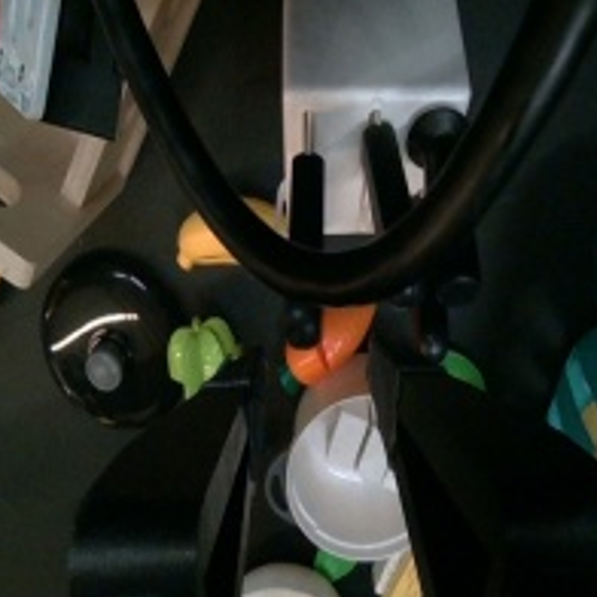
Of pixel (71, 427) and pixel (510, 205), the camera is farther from pixel (71, 427).
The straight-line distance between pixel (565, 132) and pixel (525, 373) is 14.4 cm.
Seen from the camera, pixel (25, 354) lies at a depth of 39.9 cm.
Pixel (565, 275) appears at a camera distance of 35.6 cm.
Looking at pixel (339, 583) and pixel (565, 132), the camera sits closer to pixel (565, 132).
